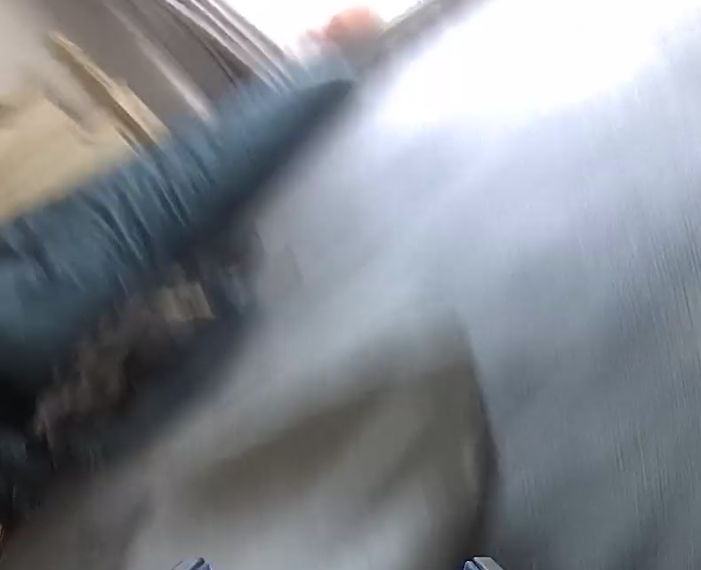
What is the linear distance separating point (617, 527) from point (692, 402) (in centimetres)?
6.1

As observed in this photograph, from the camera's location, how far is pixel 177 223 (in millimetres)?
1168

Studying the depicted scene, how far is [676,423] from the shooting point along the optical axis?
9.17 inches

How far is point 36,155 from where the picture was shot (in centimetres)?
167.4

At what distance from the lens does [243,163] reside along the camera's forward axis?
1307mm

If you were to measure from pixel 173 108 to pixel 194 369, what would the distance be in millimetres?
1728

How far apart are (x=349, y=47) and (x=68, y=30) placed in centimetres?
97.7

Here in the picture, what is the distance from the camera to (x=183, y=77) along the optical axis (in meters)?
2.307

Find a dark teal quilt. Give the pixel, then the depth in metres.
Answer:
[75,285], 1.001 metres

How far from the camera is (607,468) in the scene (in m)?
0.241

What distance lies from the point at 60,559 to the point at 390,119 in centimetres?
84.9

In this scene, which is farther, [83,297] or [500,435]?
[83,297]

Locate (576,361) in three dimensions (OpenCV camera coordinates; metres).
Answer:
(0.109, 0.034, 0.308)

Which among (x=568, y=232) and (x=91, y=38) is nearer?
(x=568, y=232)

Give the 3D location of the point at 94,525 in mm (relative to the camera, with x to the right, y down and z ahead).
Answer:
(-257, 232, 597)

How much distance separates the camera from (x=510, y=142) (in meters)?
0.620

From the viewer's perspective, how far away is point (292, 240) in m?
0.901
